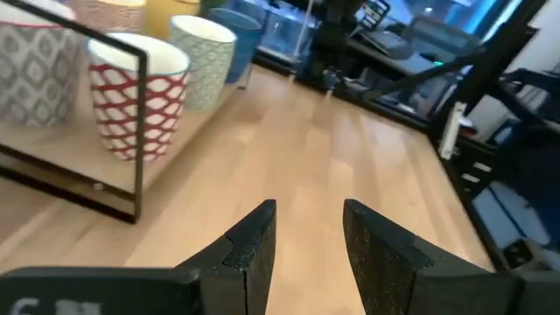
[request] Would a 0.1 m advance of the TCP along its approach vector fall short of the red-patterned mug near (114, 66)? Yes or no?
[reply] Yes.
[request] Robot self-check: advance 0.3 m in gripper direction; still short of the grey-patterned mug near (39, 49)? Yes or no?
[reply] No.
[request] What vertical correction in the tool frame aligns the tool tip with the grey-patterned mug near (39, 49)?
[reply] Up 0.063 m.
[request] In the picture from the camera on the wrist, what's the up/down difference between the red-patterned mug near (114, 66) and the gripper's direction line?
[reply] Up 0.050 m.
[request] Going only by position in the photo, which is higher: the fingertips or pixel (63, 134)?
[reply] Pixel (63, 134).
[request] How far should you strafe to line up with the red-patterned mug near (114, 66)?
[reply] Left 0.142 m.
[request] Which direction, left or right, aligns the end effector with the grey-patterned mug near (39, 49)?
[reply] Left.
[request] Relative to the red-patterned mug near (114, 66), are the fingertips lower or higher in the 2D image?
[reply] Lower.
